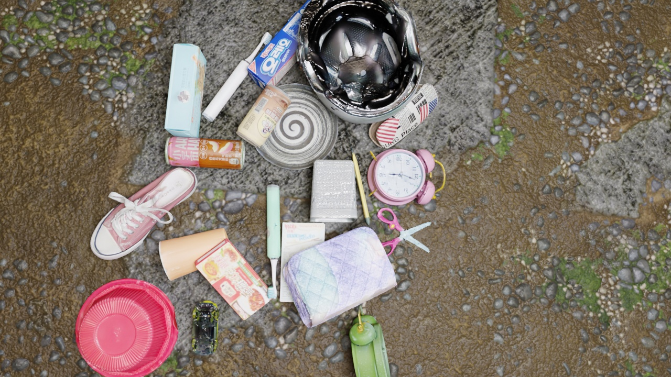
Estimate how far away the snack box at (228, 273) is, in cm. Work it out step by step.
Edges: (209, 250), (259, 309)
Actual size: about 14.7 cm
Apparent size = sqrt((259 - 209)^2 + (309 - 250)^2) = 77 px
Focal length: about 480 px
Distance = focal length * actual size / apparent size = 480 * 14.7 / 77 = 91.6 cm
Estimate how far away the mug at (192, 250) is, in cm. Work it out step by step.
Edges: (159, 253), (227, 238)
Actual size: about 13.5 cm
Apparent size = sqrt((227 - 159)^2 + (253 - 238)^2) = 70 px
Distance = focal length * actual size / apparent size = 480 * 13.5 / 70 = 92.6 cm
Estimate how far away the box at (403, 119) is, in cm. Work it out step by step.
Edges: (372, 142), (437, 92)
Actual size: about 16.4 cm
Apparent size = sqrt((437 - 372)^2 + (142 - 92)^2) = 82 px
Distance = focal length * actual size / apparent size = 480 * 16.4 / 82 = 96.0 cm
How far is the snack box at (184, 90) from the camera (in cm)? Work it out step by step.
Edges: (191, 43), (180, 136)
Actual size: about 18.6 cm
Apparent size = sqrt((191 - 180)^2 + (136 - 43)^2) = 94 px
Distance = focal length * actual size / apparent size = 480 * 18.6 / 94 = 95.0 cm
